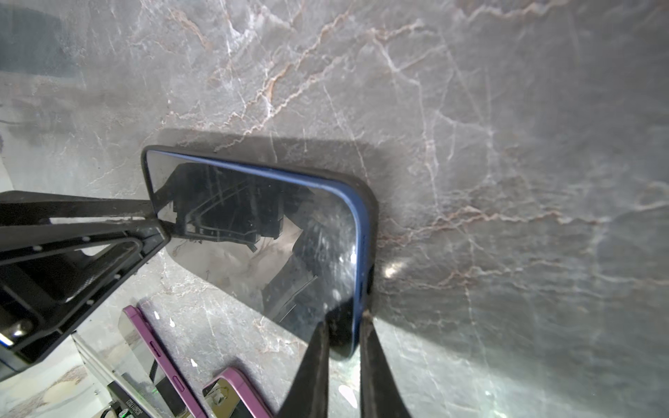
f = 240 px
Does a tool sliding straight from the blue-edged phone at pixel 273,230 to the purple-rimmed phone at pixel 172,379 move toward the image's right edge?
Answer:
no
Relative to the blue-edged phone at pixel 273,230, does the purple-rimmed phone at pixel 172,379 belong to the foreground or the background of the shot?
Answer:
the background
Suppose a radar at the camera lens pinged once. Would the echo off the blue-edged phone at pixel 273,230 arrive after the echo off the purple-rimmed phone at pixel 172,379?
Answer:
no
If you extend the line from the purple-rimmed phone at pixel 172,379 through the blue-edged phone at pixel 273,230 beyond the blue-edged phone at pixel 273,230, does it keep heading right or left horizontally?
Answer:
right
